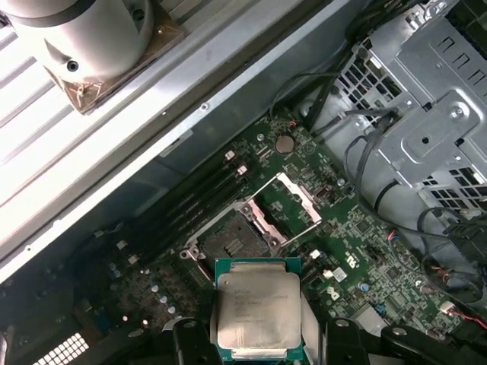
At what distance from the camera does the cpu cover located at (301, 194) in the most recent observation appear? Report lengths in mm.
327 millimeters
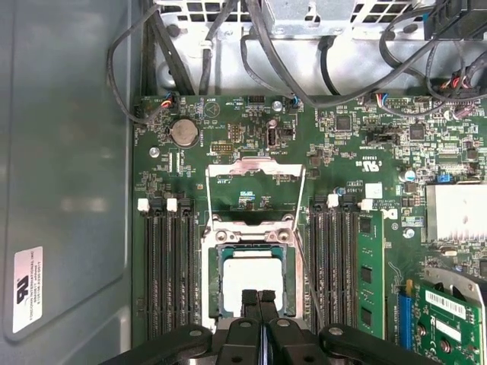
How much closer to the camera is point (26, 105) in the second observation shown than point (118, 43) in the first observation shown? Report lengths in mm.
206 millimeters
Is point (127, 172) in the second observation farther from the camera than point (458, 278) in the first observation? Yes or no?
no
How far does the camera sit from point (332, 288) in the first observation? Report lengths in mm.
321 millimeters
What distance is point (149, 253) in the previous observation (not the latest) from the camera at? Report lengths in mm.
326 millimeters
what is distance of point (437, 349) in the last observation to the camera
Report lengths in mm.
189 millimeters
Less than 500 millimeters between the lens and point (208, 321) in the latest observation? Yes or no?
yes
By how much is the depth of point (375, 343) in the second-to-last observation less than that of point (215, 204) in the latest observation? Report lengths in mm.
122 millimeters
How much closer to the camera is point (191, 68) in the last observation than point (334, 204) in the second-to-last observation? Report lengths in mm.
76 millimeters
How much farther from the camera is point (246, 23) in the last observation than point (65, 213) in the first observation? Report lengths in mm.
62 millimeters
